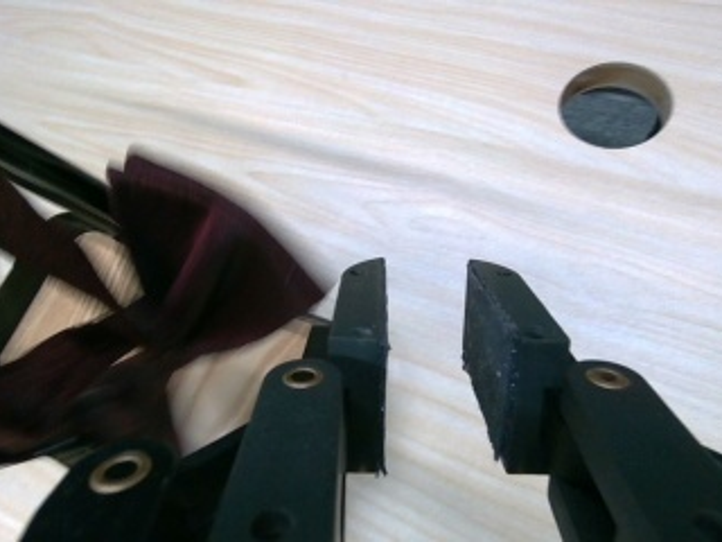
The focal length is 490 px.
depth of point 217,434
224 millimetres
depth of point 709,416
176 millimetres
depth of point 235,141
292 millimetres
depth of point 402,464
202 millimetres
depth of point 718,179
205 millimetres
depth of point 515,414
76 millimetres
